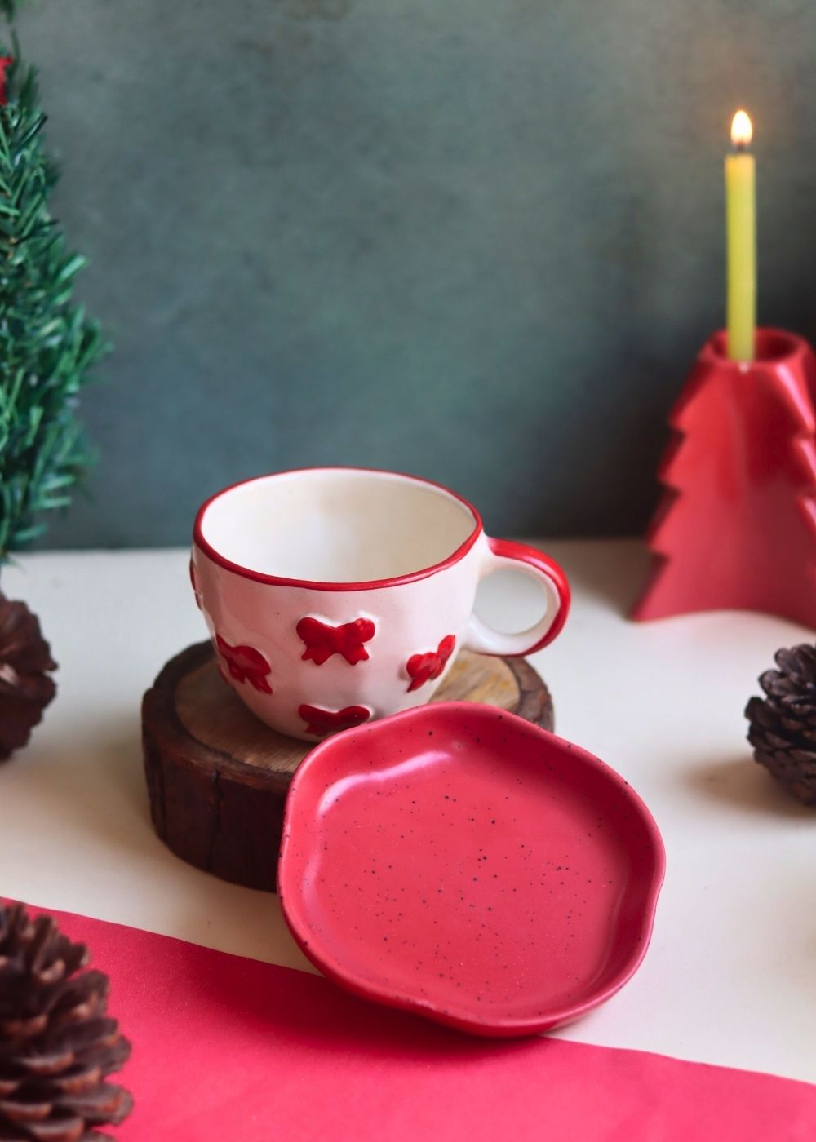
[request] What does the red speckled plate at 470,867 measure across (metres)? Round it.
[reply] 0.11 m
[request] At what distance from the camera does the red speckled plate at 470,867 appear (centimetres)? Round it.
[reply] 54 cm
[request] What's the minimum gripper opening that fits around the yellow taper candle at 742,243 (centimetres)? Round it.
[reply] 1 cm
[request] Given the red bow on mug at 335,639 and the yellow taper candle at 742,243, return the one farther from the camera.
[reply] the yellow taper candle
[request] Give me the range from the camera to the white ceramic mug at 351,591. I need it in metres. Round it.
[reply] 0.54 m
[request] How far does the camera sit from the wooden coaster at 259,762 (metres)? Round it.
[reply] 0.56 m
